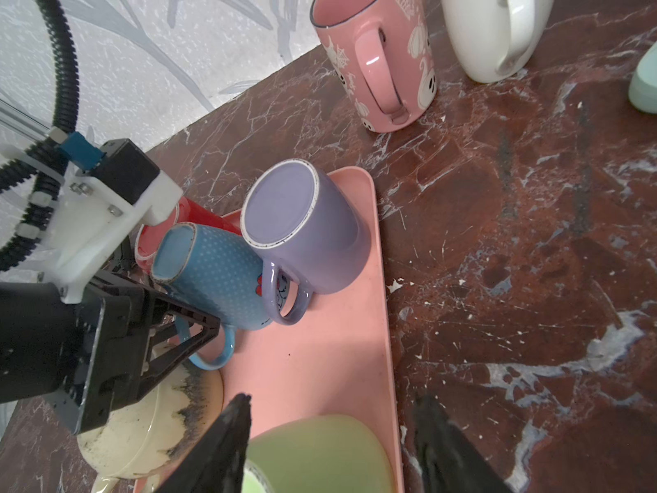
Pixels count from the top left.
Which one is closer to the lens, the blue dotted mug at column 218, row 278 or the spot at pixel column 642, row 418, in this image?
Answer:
spot at pixel column 642, row 418
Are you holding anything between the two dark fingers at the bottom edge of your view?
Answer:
No, there is nothing gripped between those two fingers.
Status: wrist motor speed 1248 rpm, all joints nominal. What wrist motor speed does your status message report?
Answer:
1248 rpm
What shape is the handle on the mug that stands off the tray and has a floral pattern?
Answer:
A curved loop
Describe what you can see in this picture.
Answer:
Several colourful mugs lie on a pink tray on a reddish-brown marbled surface, with more mugs standing nearby and a black robotic gripper reaching in from the left.
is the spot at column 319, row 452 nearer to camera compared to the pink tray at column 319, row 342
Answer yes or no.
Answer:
yes
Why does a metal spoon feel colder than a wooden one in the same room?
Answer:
Metal conducts heat away from your hand faster than wood does.
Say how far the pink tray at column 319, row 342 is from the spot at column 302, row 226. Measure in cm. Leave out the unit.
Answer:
10.9
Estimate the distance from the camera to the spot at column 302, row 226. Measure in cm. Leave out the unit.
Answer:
18.8
